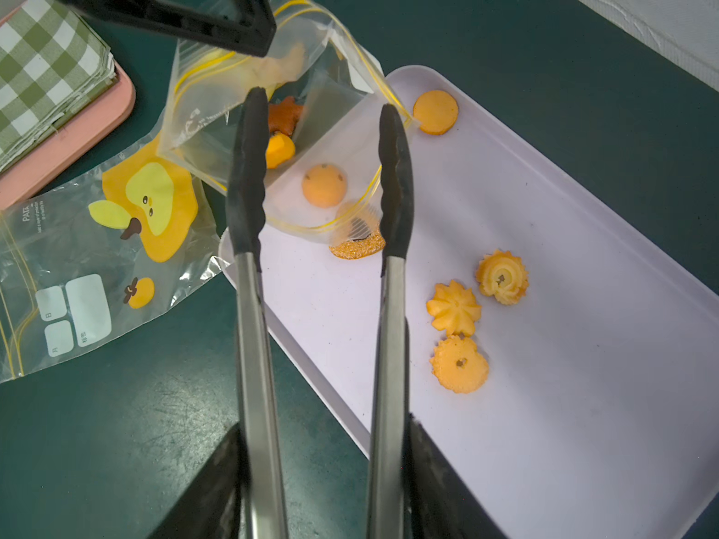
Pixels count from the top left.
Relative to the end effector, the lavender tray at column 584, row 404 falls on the right.
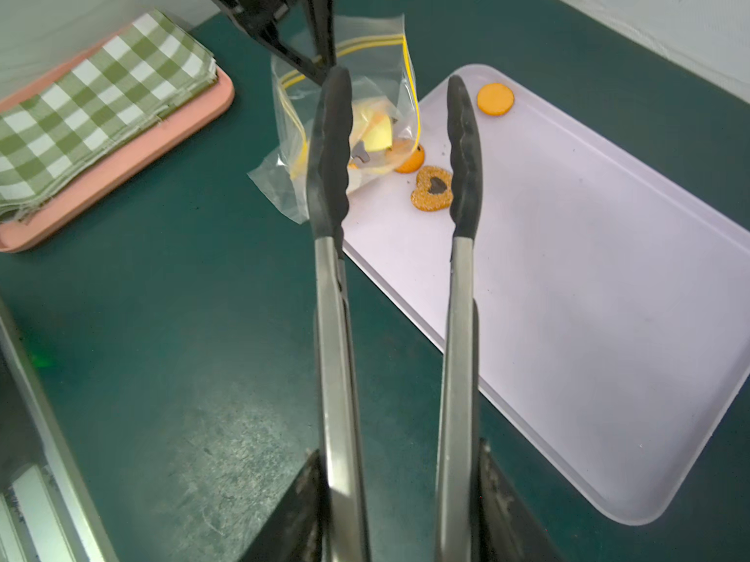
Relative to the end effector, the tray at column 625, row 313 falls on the right.
